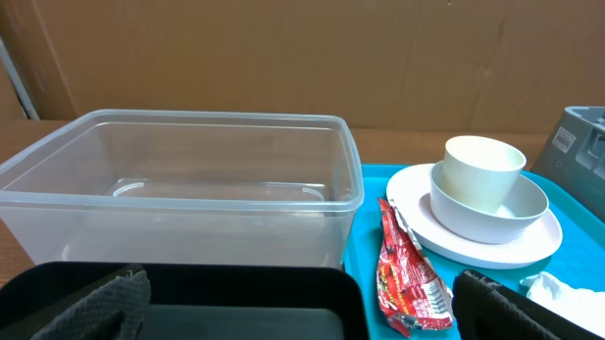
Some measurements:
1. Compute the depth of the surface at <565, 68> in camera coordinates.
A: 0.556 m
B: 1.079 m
A: 0.556 m
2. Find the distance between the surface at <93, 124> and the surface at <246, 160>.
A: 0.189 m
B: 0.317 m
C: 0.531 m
A: 0.189 m
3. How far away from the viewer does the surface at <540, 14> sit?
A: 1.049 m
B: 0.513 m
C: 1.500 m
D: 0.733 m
B: 0.513 m
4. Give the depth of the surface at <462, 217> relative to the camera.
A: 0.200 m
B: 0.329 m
B: 0.329 m
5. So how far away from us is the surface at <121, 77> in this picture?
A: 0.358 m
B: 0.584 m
B: 0.584 m
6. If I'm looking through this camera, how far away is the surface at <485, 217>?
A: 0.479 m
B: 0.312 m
B: 0.312 m
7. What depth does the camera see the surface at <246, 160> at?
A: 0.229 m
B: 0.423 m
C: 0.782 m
B: 0.423 m
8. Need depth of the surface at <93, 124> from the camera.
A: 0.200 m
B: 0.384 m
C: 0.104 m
B: 0.384 m
